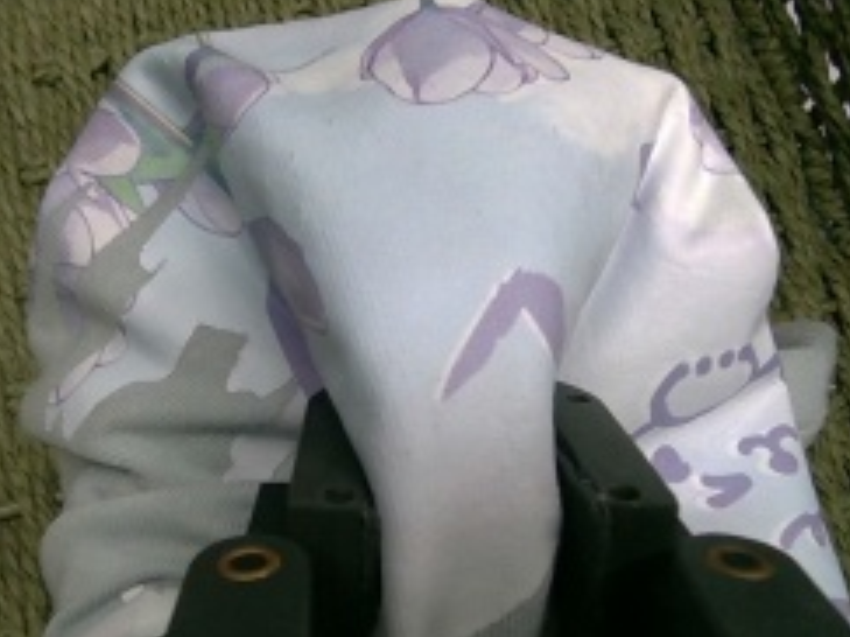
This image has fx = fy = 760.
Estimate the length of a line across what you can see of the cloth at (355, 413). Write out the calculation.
Real size ≈ 11.2 cm
Endpoints: (34, 432), (784, 388)
Size in pixels = sqrt((784 - 34)^2 + (432 - 388)^2) = 751 px
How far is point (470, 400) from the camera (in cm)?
8.2
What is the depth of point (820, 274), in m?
0.182
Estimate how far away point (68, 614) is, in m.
0.098
